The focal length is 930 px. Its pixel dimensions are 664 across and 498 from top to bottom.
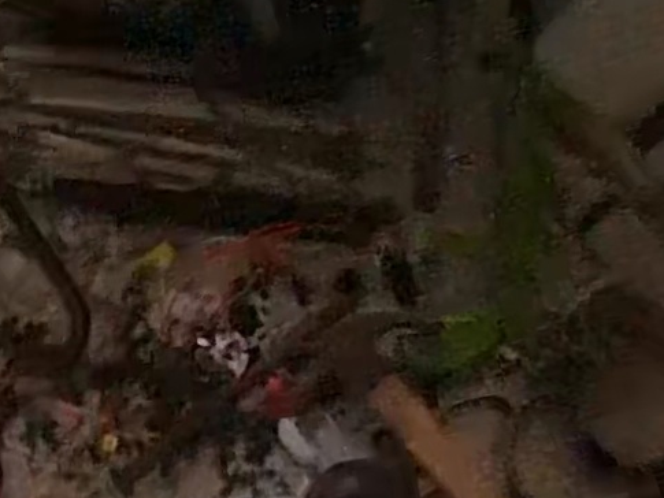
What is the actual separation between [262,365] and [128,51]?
11.22 inches

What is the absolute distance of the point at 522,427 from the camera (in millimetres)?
709

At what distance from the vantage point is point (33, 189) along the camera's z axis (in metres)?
0.720

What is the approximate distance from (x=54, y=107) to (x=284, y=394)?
30.1cm

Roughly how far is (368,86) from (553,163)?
15.4cm

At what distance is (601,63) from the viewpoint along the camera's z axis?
0.697 metres

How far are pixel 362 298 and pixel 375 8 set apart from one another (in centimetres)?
23.4

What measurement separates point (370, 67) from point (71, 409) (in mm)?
360

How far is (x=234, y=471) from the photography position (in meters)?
0.704

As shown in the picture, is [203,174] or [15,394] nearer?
[15,394]

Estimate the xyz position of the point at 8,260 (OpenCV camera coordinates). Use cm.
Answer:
(-25.3, 1.1, 70.3)

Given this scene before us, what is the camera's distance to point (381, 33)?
763 mm

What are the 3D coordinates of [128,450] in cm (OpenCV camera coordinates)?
(-15.2, 15.2, 69.0)

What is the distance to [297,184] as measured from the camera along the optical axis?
2.504 ft

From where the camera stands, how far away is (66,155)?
0.731 m

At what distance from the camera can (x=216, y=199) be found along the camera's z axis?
752 millimetres

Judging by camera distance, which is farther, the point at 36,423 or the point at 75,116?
the point at 75,116

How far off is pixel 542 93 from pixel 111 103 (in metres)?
0.336

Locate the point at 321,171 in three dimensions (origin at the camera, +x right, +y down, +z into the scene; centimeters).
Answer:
(-1.0, -6.3, 76.5)

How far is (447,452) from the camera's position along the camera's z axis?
0.686 meters
